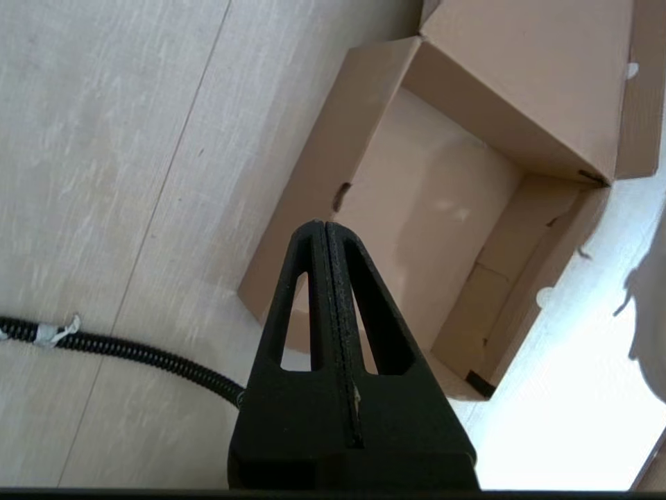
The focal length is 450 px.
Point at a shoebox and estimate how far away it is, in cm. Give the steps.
Location: (489, 119)
Endpoints: (328, 96), (596, 222)
Apparent size = √((596 - 328)² + (222 - 96)²) = 296 px
Physical size ≈ 35.8 cm
Distance from the camera = focal length · physical size / apparent size = 450 · 35.8 / 296 = 54.4 cm
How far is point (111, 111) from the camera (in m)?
0.454
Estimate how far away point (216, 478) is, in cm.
62.2
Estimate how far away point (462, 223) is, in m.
0.632
